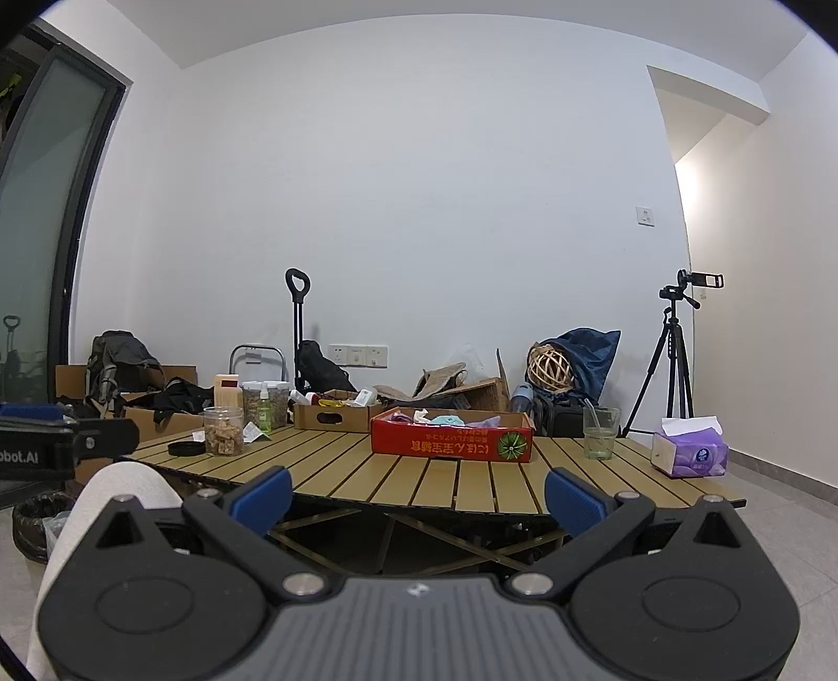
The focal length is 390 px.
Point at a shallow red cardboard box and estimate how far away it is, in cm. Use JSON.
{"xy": [452, 441], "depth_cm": 76.6}
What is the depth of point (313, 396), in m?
1.081
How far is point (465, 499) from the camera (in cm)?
54.5
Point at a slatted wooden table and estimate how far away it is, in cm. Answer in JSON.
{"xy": [420, 472], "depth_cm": 68.0}
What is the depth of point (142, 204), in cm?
172.9
